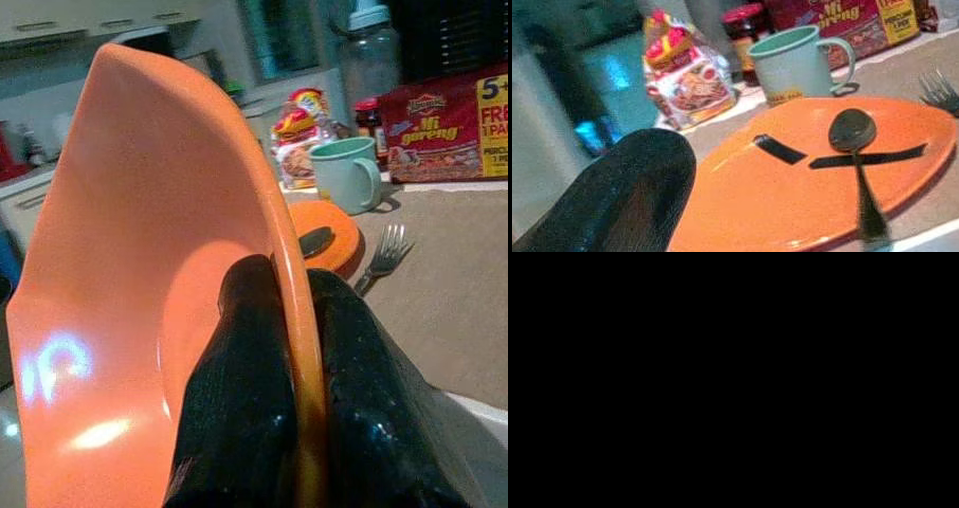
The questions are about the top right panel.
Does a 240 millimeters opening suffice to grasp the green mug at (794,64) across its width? yes
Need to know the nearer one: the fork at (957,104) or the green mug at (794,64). the fork
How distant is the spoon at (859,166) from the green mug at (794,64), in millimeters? 160 millimeters
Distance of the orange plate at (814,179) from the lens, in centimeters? 37.4 centimeters
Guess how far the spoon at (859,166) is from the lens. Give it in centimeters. 35.4 centimeters
